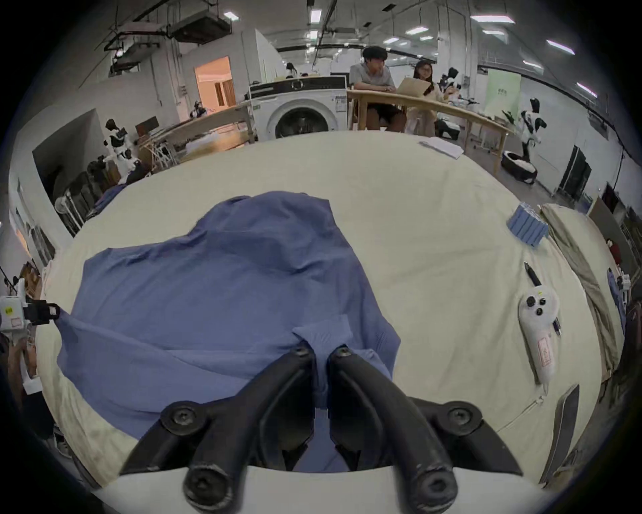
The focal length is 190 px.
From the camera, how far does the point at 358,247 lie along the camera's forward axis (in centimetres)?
24.8

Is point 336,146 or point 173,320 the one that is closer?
point 173,320

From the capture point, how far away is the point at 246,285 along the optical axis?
0.18 metres

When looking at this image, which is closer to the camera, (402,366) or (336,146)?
(402,366)

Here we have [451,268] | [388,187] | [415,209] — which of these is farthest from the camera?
[388,187]

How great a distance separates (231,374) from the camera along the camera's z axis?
12.9cm

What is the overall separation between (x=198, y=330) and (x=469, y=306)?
0.30m

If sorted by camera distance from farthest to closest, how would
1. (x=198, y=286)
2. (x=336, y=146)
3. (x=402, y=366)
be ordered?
(x=336, y=146)
(x=198, y=286)
(x=402, y=366)

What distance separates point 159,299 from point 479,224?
51.2 cm

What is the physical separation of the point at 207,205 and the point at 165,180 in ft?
1.56

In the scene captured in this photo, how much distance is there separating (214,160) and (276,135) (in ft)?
2.11

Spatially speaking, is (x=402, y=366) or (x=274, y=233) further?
(x=274, y=233)

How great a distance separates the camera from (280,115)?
947 millimetres

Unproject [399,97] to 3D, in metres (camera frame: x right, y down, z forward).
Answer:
(0.498, -1.009, 0.855)

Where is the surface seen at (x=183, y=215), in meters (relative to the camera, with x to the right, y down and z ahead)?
(-0.299, -0.090, 0.339)

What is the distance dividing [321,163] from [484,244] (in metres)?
0.40

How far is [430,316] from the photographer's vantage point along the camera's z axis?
178 mm

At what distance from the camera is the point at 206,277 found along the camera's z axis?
18.8 centimetres

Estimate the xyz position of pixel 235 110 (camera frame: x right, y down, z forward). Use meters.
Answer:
(-0.572, -0.979, 0.935)

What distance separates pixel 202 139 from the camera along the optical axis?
251.8 centimetres

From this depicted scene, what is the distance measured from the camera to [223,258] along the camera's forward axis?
221 millimetres

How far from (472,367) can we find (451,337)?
1.70 inches

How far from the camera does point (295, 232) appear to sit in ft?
0.75
